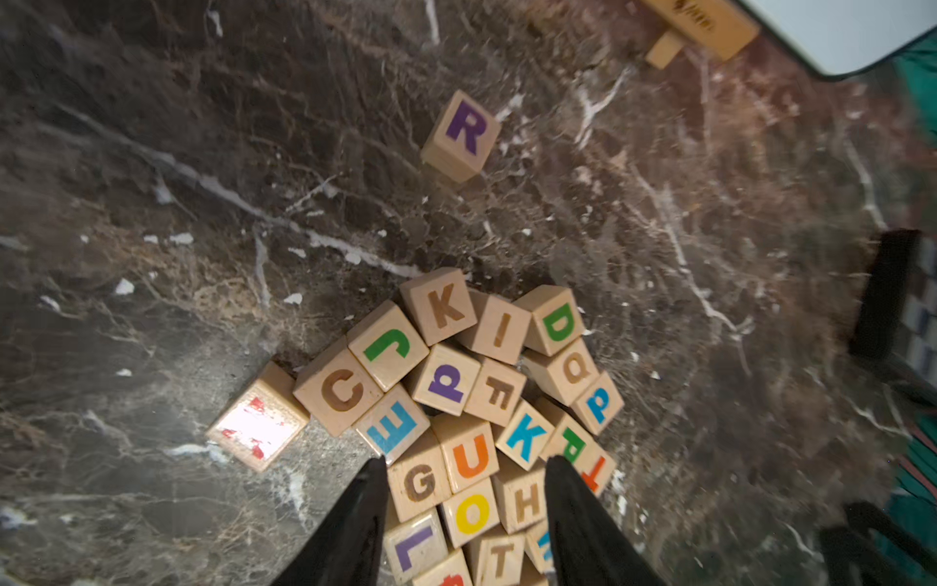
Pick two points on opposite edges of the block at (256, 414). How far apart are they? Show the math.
Actual size ≈ 2.9 cm
Opposite edges: (238, 397), (288, 443)
Size in pixels = sqrt((288 - 238)^2 + (443 - 397)^2) = 68 px
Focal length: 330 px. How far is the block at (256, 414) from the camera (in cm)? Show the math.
Depth = focal length * actual size / size in pixels = 330 * 2.9 / 68 = 14.1 cm
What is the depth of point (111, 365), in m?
0.15
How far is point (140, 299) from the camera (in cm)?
15.0
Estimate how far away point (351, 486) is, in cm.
8.0
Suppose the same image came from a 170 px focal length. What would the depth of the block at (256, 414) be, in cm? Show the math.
Depth = focal length * actual size / size in pixels = 170 * 2.9 / 68 = 7.2 cm
